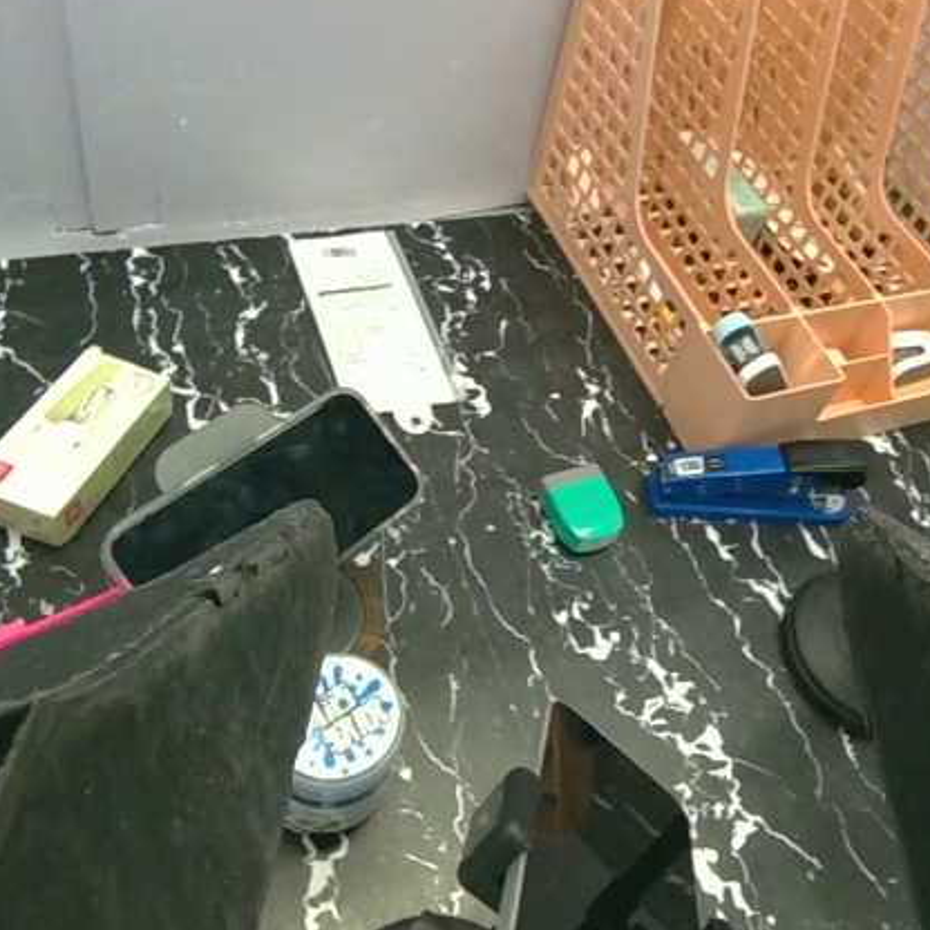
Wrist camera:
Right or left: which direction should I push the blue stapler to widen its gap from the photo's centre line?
right
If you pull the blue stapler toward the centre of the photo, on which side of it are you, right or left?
left
